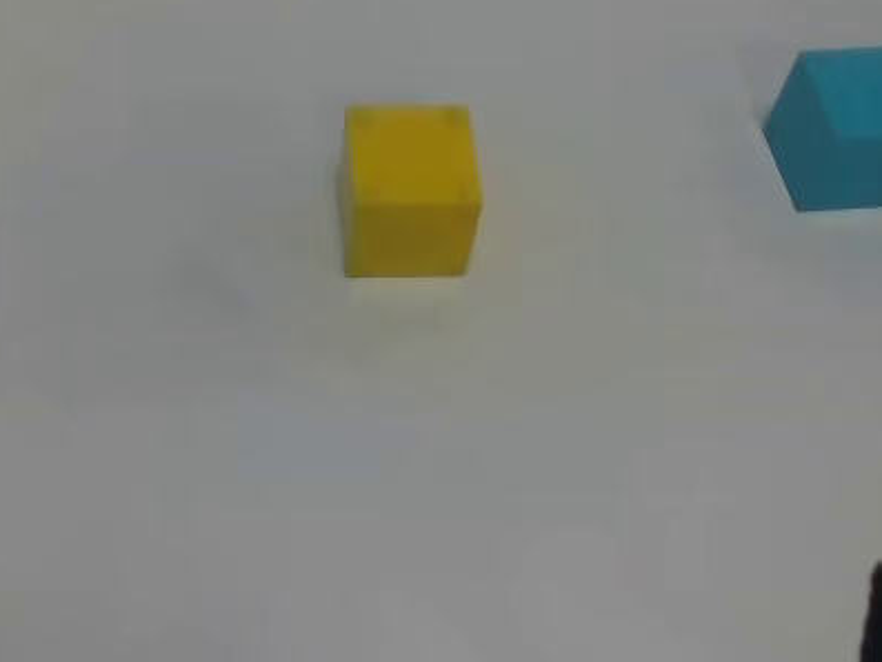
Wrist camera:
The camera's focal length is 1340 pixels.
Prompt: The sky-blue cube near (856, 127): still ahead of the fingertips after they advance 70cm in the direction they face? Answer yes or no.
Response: No

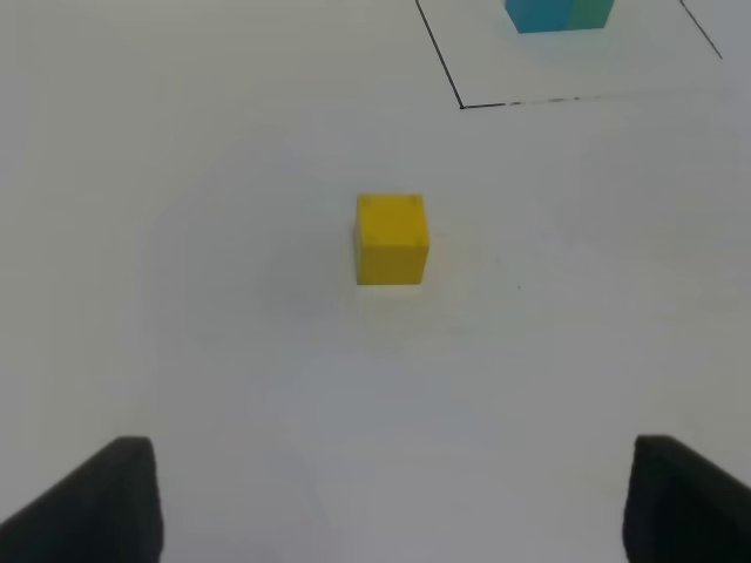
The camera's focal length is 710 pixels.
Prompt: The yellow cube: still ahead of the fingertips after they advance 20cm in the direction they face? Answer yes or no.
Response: Yes

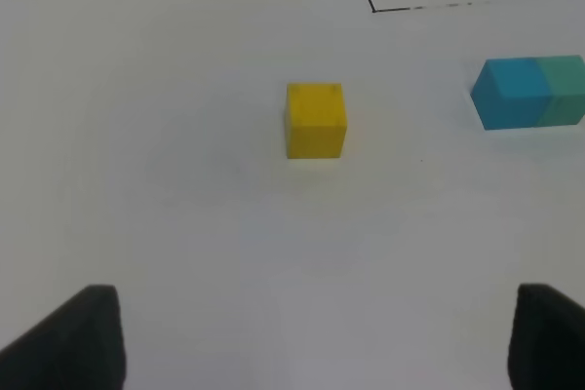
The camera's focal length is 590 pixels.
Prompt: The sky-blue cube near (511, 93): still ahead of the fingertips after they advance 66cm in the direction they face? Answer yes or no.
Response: No

